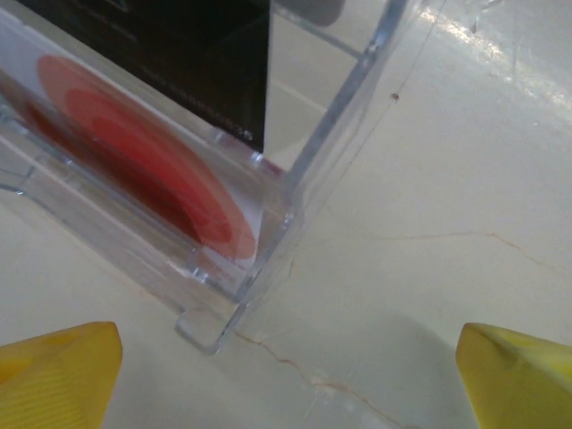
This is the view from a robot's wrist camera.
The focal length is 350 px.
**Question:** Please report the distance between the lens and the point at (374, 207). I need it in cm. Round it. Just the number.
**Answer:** 11

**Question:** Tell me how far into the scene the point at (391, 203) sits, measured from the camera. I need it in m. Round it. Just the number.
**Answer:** 0.11

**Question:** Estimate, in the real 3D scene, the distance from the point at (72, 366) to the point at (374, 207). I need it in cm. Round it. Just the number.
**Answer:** 9

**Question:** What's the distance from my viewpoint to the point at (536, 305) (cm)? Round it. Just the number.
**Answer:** 10

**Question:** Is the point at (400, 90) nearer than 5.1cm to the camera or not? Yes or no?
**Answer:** no

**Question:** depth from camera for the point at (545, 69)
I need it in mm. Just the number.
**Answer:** 104

